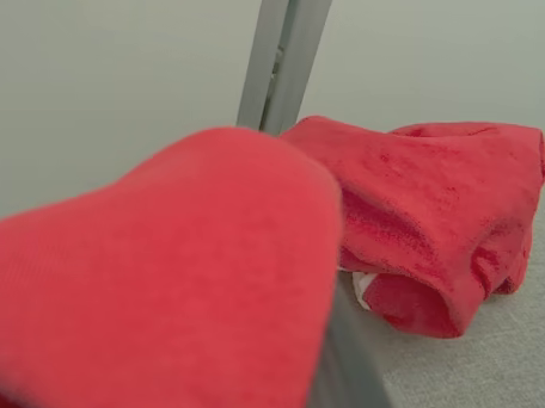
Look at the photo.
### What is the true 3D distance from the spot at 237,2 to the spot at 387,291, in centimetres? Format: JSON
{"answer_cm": 42.1}

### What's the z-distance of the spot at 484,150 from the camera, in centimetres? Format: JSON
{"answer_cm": 30.8}

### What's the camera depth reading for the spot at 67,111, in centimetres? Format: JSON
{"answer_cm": 64.8}

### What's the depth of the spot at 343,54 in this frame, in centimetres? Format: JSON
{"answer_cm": 69.6}

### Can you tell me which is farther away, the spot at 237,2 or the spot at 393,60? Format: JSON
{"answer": "spot at 393,60"}

